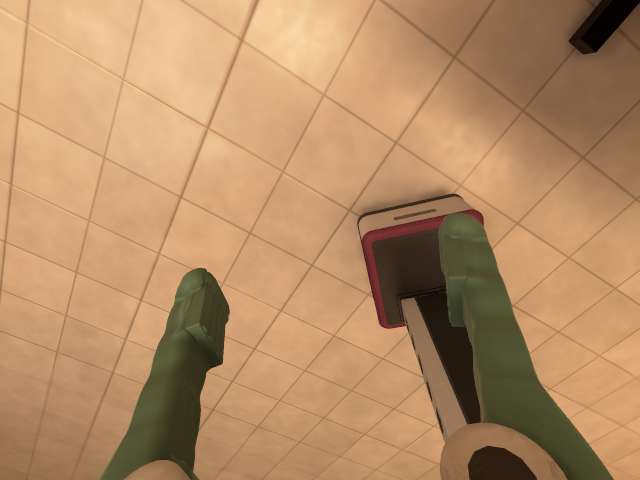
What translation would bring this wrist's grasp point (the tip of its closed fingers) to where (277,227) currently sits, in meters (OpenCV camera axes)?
(-0.178, -0.065, 1.059)

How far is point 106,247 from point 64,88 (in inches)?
24.26

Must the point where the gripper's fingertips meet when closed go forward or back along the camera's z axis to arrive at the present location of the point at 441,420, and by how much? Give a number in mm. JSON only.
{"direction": "forward", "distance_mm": 526}

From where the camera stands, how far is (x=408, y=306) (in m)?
0.98

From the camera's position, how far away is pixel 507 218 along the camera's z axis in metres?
1.15

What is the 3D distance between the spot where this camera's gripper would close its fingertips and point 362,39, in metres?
1.00

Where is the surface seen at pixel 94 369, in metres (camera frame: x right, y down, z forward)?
(-1.259, 0.723, 1.618)

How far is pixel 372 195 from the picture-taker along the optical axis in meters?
1.12

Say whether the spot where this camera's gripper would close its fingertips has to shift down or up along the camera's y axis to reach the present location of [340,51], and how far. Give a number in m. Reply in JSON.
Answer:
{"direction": "up", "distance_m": 0.607}

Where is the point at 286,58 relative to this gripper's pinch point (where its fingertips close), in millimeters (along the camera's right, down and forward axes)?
(-110, -593, 791)

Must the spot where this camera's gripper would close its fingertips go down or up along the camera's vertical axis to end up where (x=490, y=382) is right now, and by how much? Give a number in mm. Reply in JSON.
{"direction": "down", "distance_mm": 17}

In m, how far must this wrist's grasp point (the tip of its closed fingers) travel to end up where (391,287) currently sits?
0.93

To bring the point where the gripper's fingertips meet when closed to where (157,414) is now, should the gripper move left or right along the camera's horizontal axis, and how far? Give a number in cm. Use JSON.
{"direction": "left", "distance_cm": 4.4}

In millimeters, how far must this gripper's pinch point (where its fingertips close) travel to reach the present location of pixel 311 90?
975

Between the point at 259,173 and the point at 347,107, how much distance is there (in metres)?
0.39

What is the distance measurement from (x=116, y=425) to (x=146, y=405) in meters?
2.45

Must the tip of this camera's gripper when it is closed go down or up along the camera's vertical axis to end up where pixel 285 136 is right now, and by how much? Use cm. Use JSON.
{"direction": "up", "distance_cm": 38.2}

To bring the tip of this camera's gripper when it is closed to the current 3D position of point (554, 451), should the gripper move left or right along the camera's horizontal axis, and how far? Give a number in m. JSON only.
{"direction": "right", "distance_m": 0.036}

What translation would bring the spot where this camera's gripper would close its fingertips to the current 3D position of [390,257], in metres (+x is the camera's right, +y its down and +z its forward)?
(0.232, 0.045, 0.829)

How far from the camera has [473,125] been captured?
998 millimetres
